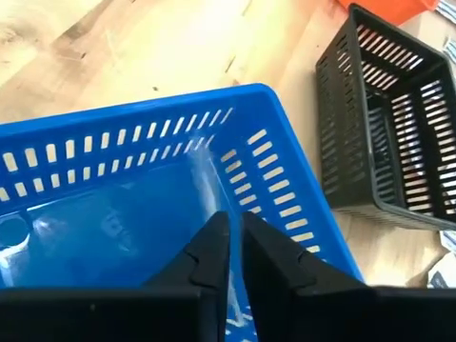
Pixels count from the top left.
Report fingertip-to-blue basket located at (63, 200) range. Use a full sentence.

Distance from the claw tips to the blue basket located at (63, 200) is estimated at 3.4 inches.

